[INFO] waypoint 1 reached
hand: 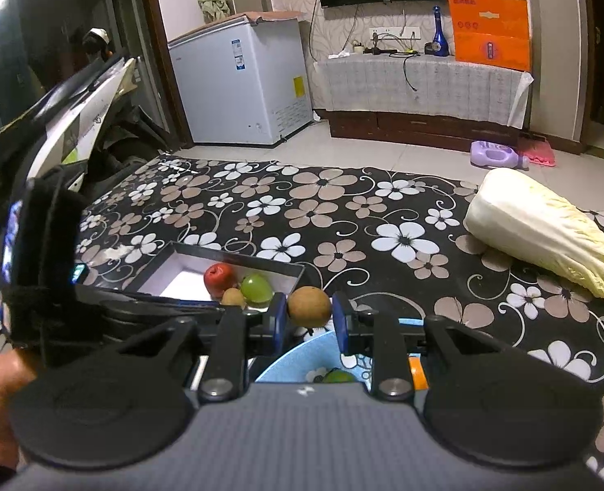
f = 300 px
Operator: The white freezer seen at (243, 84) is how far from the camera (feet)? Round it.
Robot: 5
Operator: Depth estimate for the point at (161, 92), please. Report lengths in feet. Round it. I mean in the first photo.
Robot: 7
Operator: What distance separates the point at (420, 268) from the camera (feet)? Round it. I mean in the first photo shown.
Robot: 1
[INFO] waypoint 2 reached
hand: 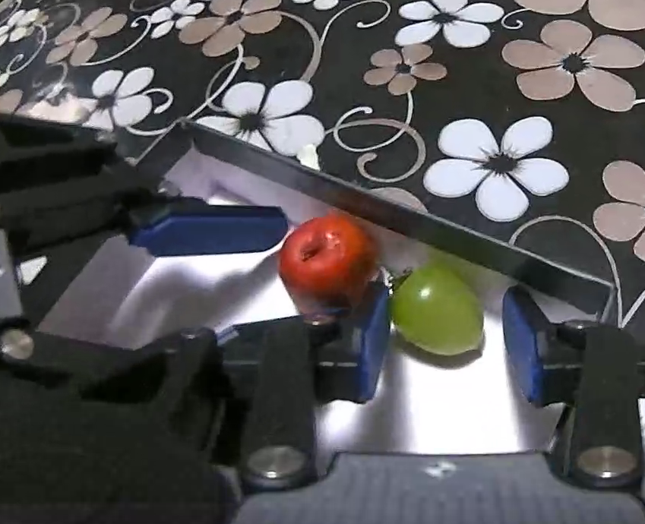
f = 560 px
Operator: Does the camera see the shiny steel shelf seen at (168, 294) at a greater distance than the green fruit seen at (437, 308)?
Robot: yep
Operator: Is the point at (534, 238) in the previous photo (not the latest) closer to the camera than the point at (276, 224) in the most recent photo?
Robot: nope
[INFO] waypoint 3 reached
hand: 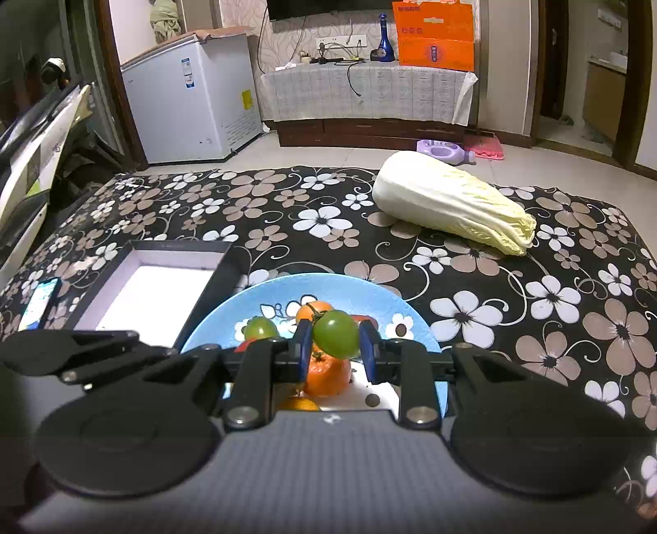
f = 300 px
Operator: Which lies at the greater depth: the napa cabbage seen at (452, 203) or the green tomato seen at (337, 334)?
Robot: napa cabbage
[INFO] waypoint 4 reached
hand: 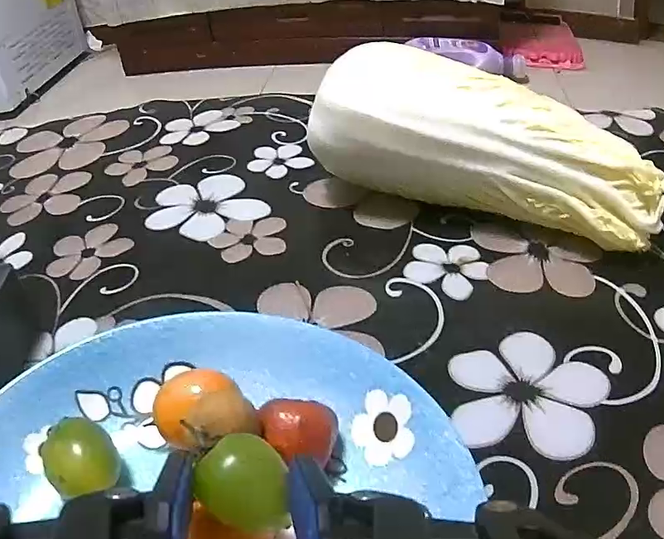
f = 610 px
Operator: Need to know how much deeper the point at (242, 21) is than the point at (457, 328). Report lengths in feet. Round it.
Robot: 5
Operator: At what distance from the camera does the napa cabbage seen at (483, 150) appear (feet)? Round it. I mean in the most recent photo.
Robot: 1
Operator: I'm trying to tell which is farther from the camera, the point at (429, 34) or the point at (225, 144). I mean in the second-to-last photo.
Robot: point at (225, 144)
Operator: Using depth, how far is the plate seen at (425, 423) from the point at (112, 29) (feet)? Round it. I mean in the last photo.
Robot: 6
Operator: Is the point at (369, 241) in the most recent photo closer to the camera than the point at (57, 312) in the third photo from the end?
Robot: nope
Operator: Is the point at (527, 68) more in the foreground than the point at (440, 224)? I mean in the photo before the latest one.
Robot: nope
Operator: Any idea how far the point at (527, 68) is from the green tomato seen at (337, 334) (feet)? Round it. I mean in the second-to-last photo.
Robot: 7
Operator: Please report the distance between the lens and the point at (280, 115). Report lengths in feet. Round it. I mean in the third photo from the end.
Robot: 1
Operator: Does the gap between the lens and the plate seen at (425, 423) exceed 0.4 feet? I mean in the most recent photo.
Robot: yep
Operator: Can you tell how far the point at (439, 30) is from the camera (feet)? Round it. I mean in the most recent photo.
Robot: 5
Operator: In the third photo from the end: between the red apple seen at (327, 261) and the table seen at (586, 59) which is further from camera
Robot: table
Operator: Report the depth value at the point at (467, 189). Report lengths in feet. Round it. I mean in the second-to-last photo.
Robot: 1
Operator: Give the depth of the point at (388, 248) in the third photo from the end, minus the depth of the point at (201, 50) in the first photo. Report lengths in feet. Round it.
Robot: -5
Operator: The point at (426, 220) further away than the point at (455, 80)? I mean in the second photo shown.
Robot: nope
